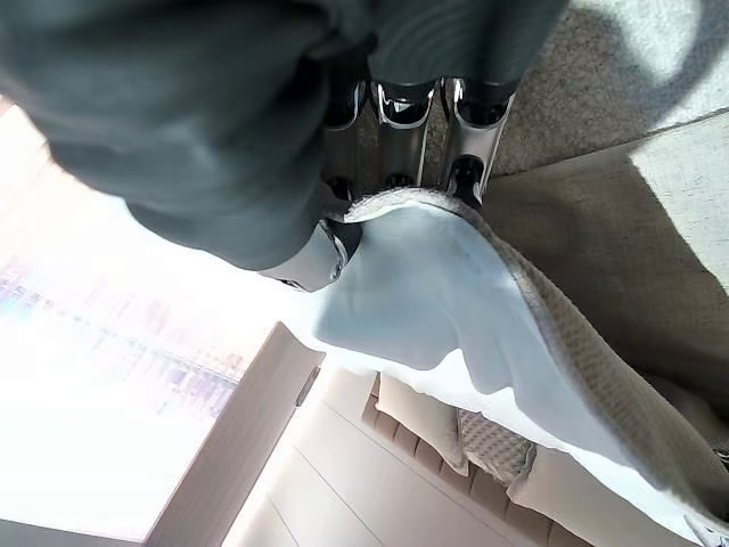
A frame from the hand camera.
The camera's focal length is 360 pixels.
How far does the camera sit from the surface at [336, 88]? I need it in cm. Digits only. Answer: 9.2
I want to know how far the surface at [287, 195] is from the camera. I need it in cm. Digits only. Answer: 6.6
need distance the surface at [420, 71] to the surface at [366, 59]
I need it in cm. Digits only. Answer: 1.2
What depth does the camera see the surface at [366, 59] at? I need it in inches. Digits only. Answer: 2.6
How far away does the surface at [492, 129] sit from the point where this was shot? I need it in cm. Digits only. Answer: 9.8
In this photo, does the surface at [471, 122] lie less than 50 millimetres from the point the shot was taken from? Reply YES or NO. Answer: NO
